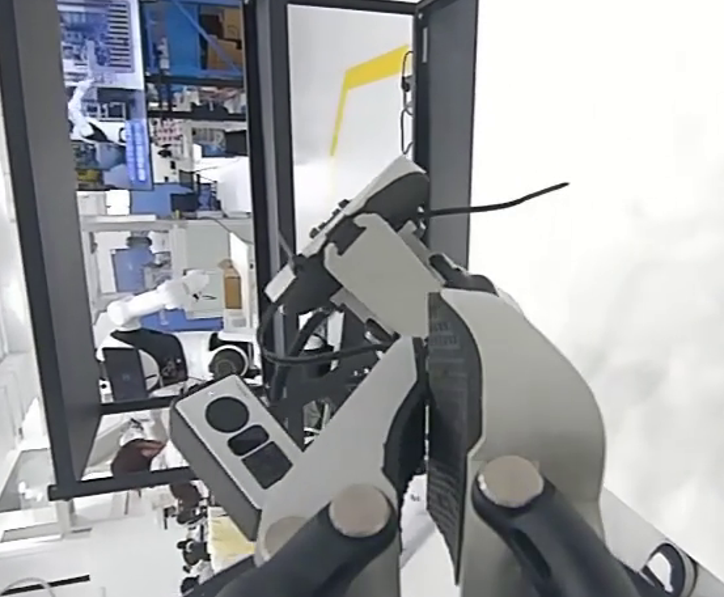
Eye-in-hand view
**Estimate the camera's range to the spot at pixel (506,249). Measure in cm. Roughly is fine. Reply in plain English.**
The camera is separated from the spot at pixel (506,249) by 59cm.

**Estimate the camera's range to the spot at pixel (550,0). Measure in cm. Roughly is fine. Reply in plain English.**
The camera is separated from the spot at pixel (550,0) by 48cm.

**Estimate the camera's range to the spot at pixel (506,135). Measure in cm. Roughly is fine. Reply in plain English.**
The camera is separated from the spot at pixel (506,135) by 57cm.

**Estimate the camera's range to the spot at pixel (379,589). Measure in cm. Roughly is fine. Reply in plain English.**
The camera is separated from the spot at pixel (379,589) by 8cm.

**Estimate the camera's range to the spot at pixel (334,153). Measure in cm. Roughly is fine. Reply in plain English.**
The camera is separated from the spot at pixel (334,153) by 332cm.

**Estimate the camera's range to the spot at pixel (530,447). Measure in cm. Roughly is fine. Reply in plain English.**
The camera is separated from the spot at pixel (530,447) by 8cm.

